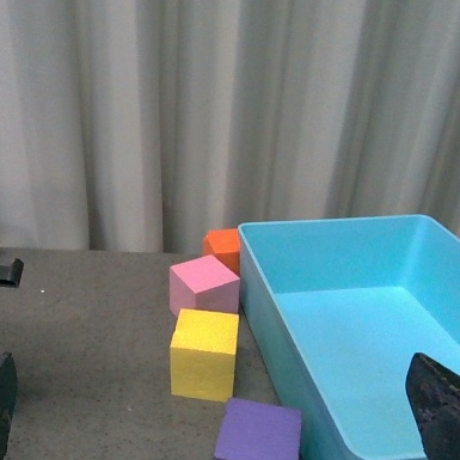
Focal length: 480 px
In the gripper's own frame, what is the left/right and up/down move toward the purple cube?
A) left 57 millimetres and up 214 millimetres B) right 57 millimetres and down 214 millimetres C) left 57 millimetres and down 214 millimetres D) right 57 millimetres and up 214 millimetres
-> B) right 57 millimetres and down 214 millimetres
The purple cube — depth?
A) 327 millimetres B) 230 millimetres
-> A) 327 millimetres
